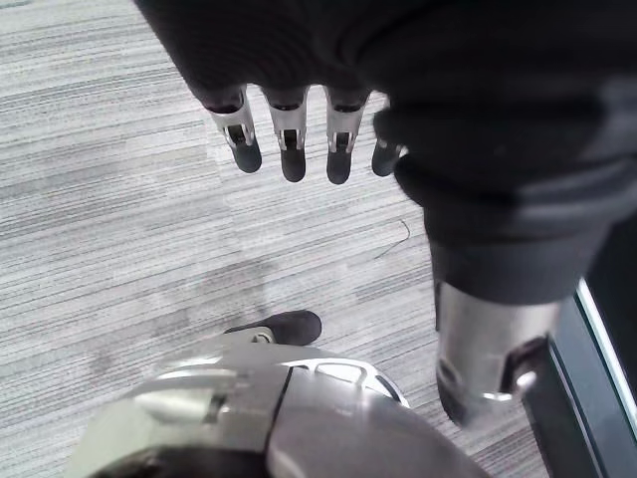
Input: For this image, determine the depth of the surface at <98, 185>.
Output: 59.4 centimetres
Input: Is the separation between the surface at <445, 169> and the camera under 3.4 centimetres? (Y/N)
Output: N
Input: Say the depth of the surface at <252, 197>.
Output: 63.6 centimetres
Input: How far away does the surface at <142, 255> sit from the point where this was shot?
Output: 57.9 centimetres
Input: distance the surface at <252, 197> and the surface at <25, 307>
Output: 44.4 centimetres
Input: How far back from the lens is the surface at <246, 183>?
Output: 64.1 centimetres
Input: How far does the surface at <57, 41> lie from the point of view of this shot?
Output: 64.7 centimetres
